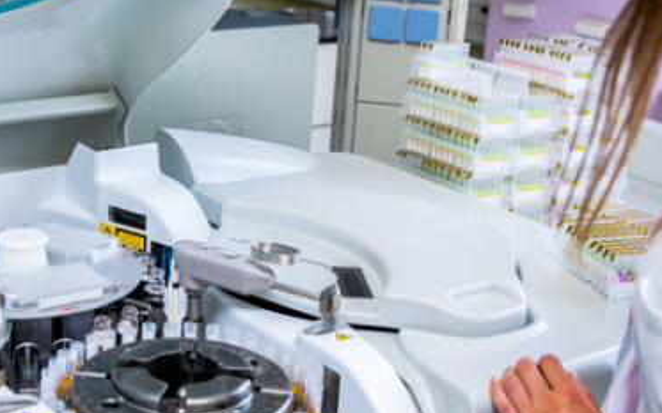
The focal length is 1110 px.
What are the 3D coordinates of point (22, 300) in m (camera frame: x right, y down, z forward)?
(-0.32, 0.10, 1.13)

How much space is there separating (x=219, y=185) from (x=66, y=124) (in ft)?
0.90

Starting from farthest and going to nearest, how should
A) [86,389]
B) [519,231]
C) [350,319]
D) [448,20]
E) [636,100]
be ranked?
[448,20], [519,231], [350,319], [86,389], [636,100]

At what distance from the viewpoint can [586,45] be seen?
1.81m

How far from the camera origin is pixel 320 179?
1604mm

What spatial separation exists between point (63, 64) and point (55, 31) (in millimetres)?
50

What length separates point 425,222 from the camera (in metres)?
1.45

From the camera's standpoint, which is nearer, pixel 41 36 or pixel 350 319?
pixel 350 319

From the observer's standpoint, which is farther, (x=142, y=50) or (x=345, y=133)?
(x=345, y=133)

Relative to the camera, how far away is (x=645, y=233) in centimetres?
149

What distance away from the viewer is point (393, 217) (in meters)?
1.46

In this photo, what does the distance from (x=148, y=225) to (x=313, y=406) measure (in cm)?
41

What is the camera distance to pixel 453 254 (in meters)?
1.35

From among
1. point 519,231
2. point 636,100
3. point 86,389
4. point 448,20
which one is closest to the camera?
point 636,100

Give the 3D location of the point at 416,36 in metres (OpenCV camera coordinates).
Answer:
(0.15, -0.30, 1.97)

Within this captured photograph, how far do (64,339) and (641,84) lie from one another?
65 cm

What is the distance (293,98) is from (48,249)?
2.28 ft

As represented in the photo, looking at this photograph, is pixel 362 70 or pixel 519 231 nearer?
pixel 519 231

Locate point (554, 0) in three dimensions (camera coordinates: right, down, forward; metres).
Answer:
(0.97, -0.90, 4.96)

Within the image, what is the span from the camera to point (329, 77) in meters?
2.65

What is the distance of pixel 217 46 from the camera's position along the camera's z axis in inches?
69.9

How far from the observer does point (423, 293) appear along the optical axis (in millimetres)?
1244

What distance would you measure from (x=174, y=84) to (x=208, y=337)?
2.10 ft
